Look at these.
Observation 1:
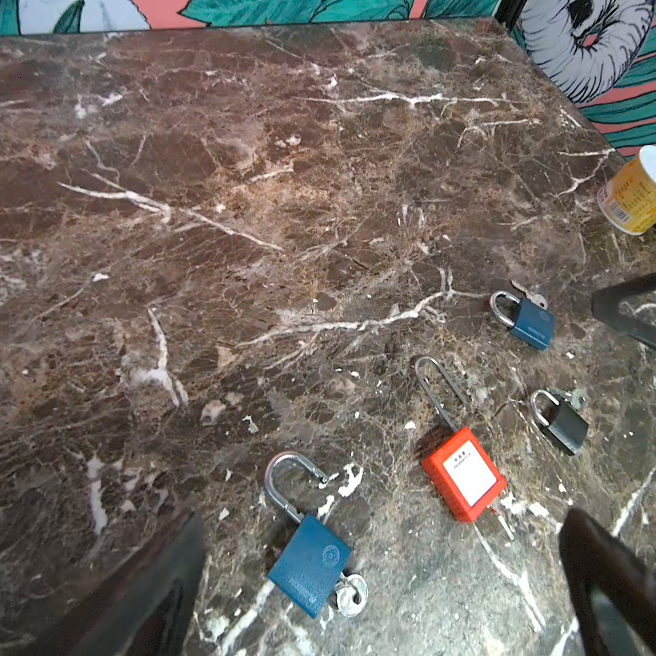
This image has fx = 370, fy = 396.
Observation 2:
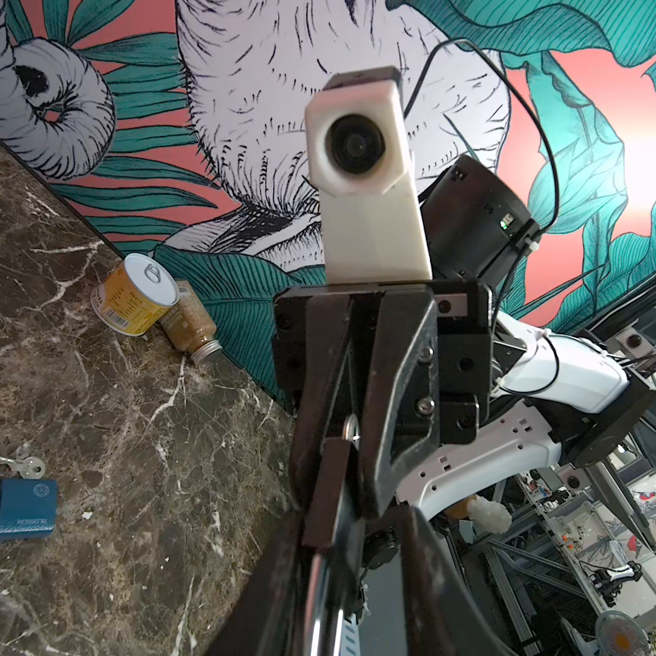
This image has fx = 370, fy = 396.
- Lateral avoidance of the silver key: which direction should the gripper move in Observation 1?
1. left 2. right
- 1
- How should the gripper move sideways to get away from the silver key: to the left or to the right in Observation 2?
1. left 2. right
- 2
